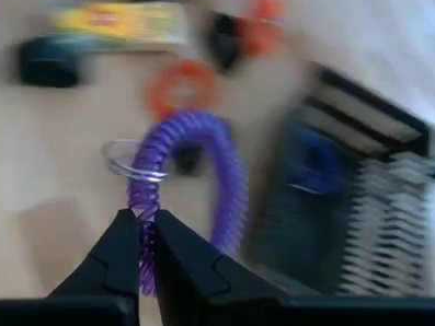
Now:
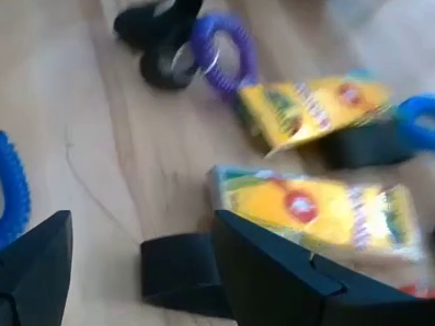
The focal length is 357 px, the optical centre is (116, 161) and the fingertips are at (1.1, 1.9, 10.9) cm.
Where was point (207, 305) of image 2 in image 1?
[53, 77]
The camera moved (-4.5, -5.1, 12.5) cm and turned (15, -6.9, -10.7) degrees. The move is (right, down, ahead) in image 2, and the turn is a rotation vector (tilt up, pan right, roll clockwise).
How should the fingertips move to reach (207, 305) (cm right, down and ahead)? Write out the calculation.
Same point in image 1: (53, 77)
Lens distortion: small
Corrected for the turn = (53, 77) rotated by (-15, 6.9, 10.7) degrees = (105, 166)
Parallax in y = 166 - 305 = -139 px
Pixels from centre = 166 - 161 = 5 px
Depth = (focal length × move down - pixels from centre × move ahead) / parallax = (357 × (-5.1) - 5 × 12.5) / (-139) = (-1820.7 - 62.5) / (-139) = -1883.2 / (-139) = 13.5 cm
Right of the camera = (x - centre x) × depth / focal length = (207 - 116) × 13.5 / 357 = 3.4 cm
Down from the camera = (y - centre y) × depth / focal length = (305 - 161) × 13.5 / 357 = 5.4 cm
Offset = (right, down, depth) - fingertips = (3.4, 5.4, 13.5) - (1.1, 1.9, 10.9) = (2.3, 3.5, 2.6) cm
Would the fingertips close on that exact spot? no
